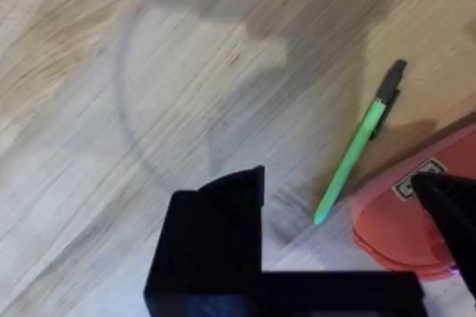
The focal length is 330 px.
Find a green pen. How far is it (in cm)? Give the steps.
Pixel: (353, 154)
Edges: (316, 223), (404, 61)
Apparent span = sqrt((404 - 316)^2 + (223 - 61)^2) = 184 px
Actual span ≈ 14.7 cm
Depth = focal length * actual span / apparent span = 330 * 14.7 / 184 = 26.4 cm
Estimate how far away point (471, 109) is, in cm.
26.1
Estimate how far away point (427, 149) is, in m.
0.260
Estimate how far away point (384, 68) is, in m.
0.253
